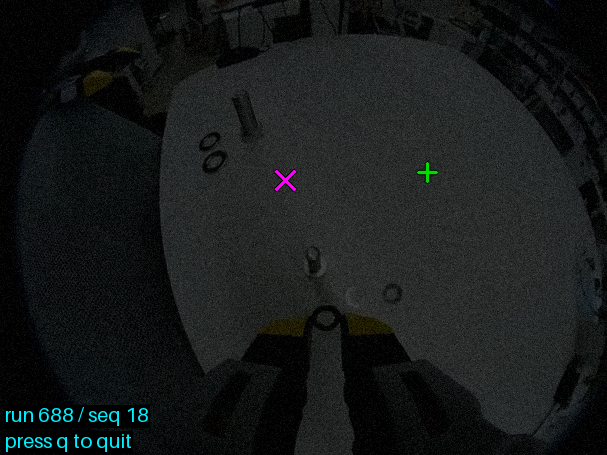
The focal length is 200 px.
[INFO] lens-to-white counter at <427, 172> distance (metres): 0.222
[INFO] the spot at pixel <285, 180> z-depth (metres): 0.216
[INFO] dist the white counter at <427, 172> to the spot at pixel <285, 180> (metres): 0.176
